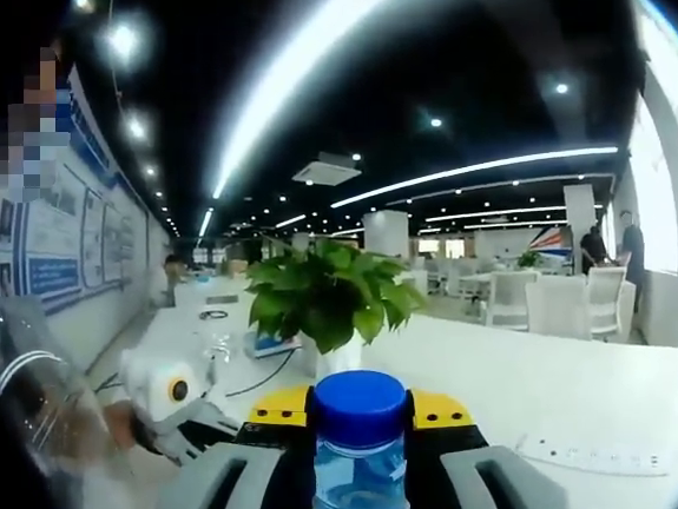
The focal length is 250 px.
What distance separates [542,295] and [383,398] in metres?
1.351

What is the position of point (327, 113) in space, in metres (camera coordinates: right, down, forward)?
(-0.173, -1.694, 2.660)

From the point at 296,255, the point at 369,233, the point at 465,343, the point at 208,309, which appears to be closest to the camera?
the point at 296,255

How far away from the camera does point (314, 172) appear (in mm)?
4002

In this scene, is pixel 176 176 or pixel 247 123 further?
pixel 176 176

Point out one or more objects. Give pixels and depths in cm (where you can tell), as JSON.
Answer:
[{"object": "potted green plant", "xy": [328, 291], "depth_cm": 44.1}, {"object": "white power strip", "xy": [587, 456]}]

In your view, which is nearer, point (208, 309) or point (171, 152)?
point (208, 309)

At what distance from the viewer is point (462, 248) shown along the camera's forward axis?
183.43 inches

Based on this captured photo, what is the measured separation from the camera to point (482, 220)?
4635mm

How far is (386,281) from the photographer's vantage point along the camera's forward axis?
46.6cm

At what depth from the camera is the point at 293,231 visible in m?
5.679

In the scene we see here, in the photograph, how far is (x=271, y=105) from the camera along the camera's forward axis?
240.8 centimetres

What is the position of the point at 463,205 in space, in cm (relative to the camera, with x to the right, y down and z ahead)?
(269.2, -110.5, 488.3)

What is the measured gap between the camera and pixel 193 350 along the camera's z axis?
654mm

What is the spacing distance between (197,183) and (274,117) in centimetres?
236.3

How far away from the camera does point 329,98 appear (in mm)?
2378

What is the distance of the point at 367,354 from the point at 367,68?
2.434 m

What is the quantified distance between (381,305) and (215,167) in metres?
4.179
